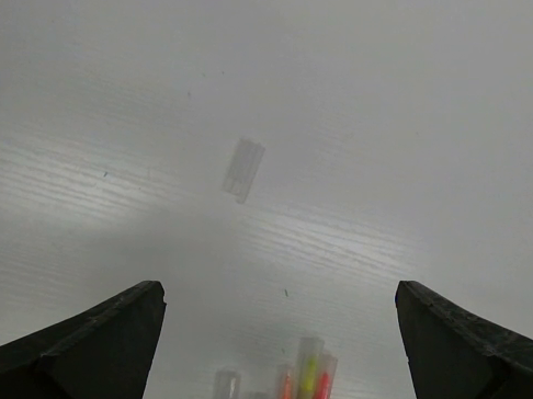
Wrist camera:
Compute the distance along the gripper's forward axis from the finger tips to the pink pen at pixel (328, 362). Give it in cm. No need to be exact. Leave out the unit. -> 6
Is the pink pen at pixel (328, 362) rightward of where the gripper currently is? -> Yes
